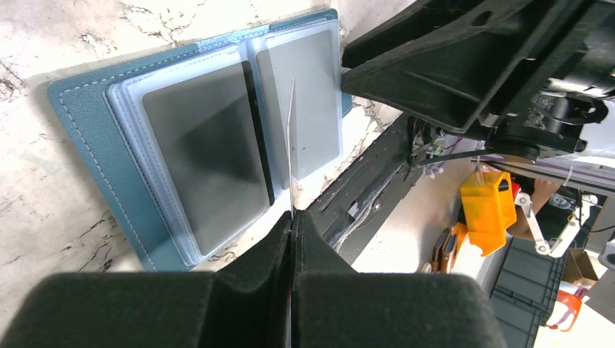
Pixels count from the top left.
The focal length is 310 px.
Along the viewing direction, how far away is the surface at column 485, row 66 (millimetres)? 172 mm
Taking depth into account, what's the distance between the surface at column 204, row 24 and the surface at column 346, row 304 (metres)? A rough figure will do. 0.14 m
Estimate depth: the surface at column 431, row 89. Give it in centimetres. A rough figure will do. 19 cm
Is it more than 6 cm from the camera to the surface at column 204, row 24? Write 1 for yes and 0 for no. 1
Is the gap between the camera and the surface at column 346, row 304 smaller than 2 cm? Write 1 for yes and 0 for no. 0
